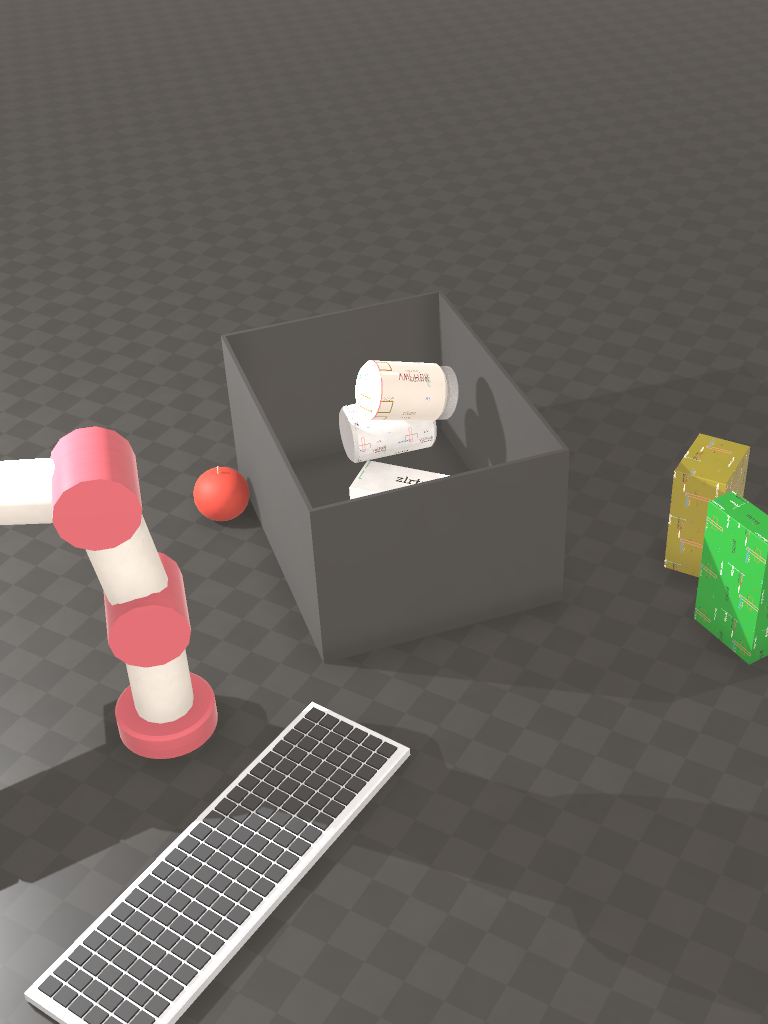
The jar at pixel column 406, row 391 sits 1.66m from the camera.
The keyboard at pixel column 220, row 876 sits 1.33m from the camera.
The can at pixel column 381, row 435 sits 1.73m from the camera.
The spot at pixel column 426, row 46 sits 3.23m from the camera.
The spot at pixel column 693, row 519 sits 1.63m from the camera.
The box at pixel column 693, row 492 sits 1.61m from the camera.
The spot at pixel column 379, row 806 lies at roughly 1.41m from the camera.
The spot at pixel column 174, row 480 has a depth from the camera of 1.89m.
